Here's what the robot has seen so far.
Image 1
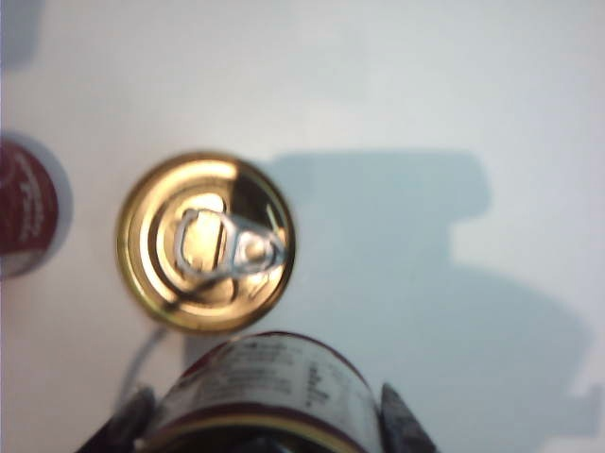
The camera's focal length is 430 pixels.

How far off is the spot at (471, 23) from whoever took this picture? 15.5 cm.
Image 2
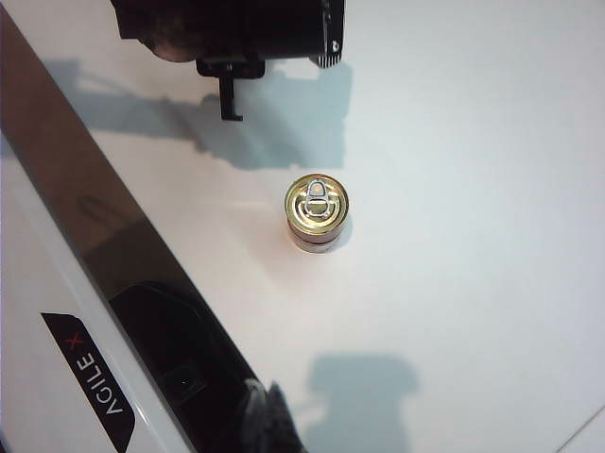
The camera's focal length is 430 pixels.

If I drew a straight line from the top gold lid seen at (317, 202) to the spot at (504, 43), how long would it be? 31.3 cm.
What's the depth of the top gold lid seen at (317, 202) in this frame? 36.0 cm.
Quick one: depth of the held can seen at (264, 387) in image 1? 7.6 cm.
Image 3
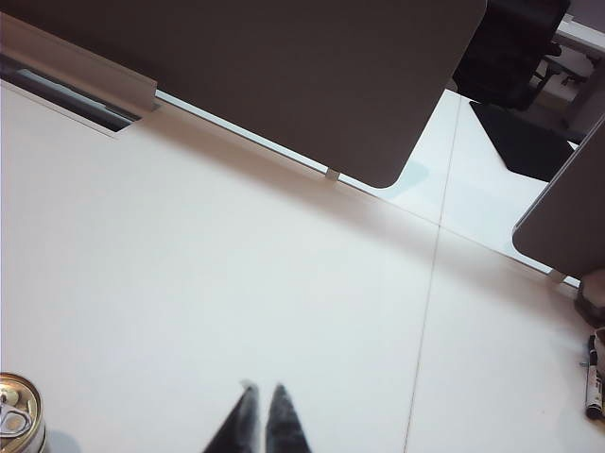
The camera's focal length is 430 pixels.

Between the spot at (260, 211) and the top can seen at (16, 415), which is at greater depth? The spot at (260, 211).
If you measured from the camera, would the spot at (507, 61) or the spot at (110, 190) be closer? The spot at (110, 190).
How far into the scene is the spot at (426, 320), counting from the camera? 55.6 cm.
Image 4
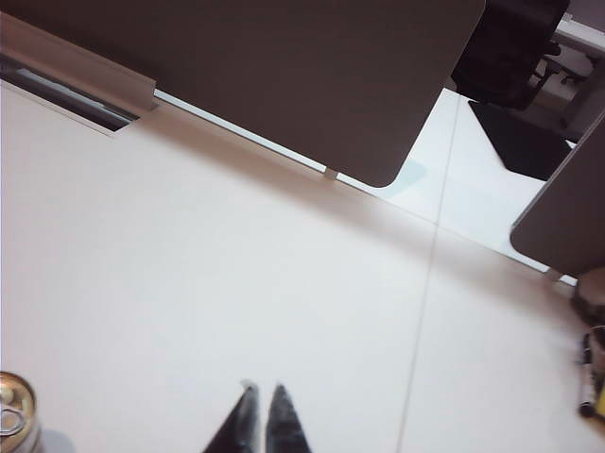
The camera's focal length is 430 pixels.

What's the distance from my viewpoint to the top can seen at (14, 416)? 24.8 cm.
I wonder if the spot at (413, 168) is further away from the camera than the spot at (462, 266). Yep.
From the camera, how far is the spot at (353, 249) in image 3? 61.9 cm.
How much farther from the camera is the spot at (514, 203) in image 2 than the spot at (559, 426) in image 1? 27.1 cm.
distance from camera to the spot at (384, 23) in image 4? 56.5 cm.
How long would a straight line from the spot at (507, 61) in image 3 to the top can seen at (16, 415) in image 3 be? 302.4 cm.
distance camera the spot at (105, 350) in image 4 40.5 cm.
